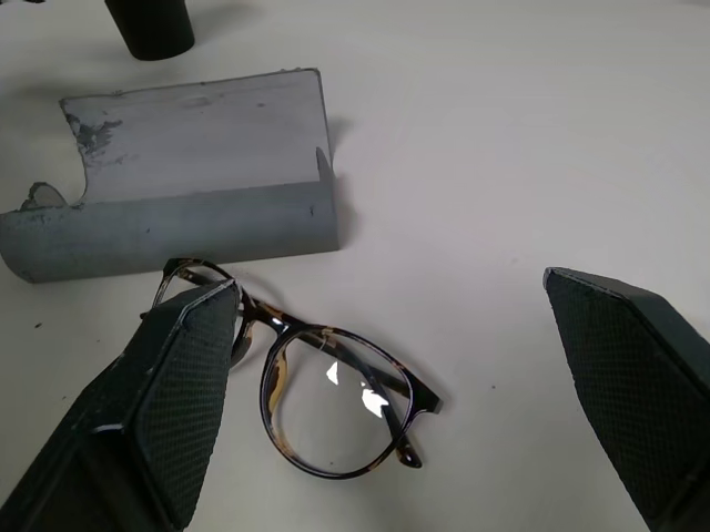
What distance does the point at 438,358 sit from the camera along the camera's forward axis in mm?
167

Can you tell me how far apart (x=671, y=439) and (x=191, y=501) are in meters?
0.073

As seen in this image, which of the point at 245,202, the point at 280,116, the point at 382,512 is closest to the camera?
the point at 382,512

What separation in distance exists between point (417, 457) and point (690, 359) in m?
0.096

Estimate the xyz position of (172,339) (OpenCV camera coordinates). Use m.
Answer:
(-0.027, 0.011, 0.067)

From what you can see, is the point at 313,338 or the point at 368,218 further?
the point at 368,218

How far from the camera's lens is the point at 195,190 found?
25.2cm

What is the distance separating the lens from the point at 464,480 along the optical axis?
0.443ft

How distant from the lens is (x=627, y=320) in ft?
0.232

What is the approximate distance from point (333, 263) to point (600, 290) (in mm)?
138

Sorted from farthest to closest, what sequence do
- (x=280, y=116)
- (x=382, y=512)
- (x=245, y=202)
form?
(x=280, y=116) → (x=245, y=202) → (x=382, y=512)

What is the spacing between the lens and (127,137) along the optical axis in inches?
10.05

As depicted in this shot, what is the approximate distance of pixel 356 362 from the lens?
164mm

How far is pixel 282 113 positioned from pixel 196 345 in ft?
0.667

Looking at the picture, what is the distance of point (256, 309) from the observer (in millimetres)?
182

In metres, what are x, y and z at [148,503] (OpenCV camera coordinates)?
(-0.028, 0.033, 0.061)

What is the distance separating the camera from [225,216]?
19.1 cm

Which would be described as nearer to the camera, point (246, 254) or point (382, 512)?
point (382, 512)

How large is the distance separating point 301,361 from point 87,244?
4.38 inches

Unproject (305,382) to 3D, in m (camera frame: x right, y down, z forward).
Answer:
(-0.017, 0.044, 0.167)

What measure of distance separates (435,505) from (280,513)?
0.159ft

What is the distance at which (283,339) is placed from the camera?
0.167 metres

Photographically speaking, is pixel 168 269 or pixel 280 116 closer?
pixel 168 269
